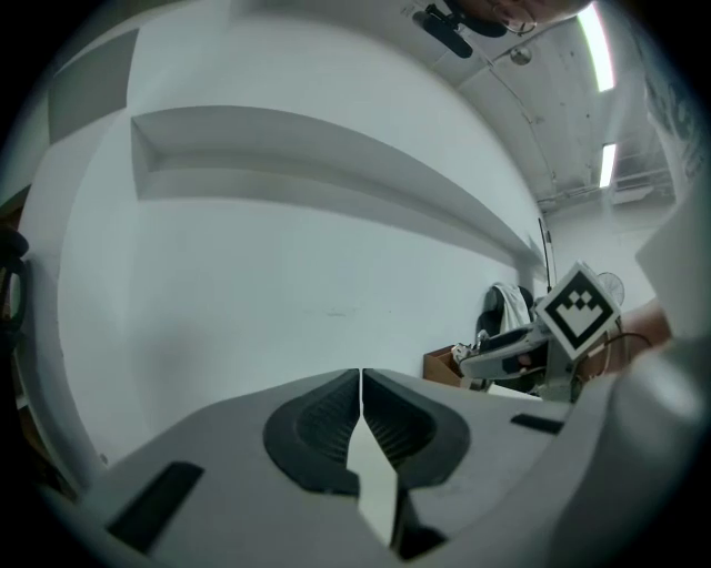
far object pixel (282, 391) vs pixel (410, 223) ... pixel (410, 223)
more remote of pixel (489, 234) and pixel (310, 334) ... pixel (489, 234)
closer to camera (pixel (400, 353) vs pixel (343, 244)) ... pixel (343, 244)
